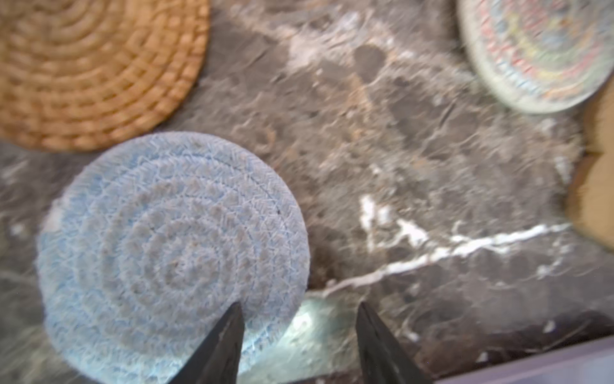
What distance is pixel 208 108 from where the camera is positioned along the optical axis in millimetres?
91

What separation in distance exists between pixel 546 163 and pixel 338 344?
15.4 cm

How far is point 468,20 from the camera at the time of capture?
10.1cm

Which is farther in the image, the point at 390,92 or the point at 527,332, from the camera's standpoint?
the point at 527,332

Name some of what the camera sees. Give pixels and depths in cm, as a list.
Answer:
- orange woven coaster [92, 67]: 7.8 cm
- grey-blue coaster [166, 252]: 9.0 cm

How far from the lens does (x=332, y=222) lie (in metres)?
0.106

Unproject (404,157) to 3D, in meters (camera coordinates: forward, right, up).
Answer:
(0.108, 0.053, 0.016)

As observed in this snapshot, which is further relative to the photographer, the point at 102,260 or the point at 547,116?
the point at 547,116

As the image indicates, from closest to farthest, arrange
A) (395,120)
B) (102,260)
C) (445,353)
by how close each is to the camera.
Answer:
1. (102,260)
2. (395,120)
3. (445,353)

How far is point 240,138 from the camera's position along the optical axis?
94 mm

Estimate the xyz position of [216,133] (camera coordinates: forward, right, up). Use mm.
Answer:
(92, -35, 23)

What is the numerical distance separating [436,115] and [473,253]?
77mm

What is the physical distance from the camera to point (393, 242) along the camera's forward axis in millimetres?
113

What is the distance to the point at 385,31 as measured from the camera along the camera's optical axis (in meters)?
0.099

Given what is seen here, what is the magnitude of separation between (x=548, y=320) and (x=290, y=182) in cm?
18.9

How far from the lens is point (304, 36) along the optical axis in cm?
9.3

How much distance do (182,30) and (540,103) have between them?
6.82 inches

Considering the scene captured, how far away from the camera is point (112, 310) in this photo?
8.8cm
